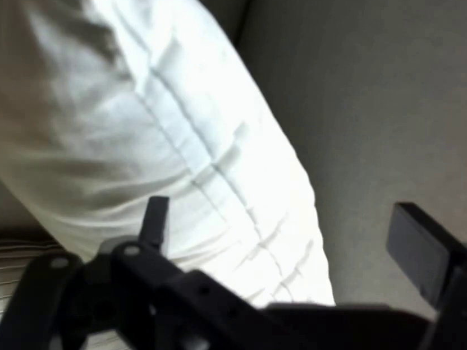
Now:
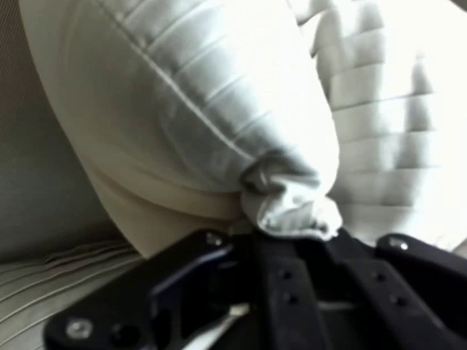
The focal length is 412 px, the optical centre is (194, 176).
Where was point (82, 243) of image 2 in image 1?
out of view
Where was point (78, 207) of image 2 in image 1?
out of view
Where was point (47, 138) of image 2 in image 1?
out of view
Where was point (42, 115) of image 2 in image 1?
out of view
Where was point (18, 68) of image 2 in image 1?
out of view
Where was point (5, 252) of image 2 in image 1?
out of view
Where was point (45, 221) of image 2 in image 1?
out of view
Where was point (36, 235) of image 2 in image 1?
out of view
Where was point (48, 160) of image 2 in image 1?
out of view
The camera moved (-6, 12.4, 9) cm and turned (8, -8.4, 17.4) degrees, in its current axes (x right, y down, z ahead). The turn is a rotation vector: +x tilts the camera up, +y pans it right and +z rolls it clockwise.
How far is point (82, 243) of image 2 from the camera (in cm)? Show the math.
Match in image 1: out of view, so can't triangulate
Depth ≈ 32.6 cm
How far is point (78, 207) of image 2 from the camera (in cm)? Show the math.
Match in image 1: out of view, so can't triangulate
Depth ≈ 31.3 cm
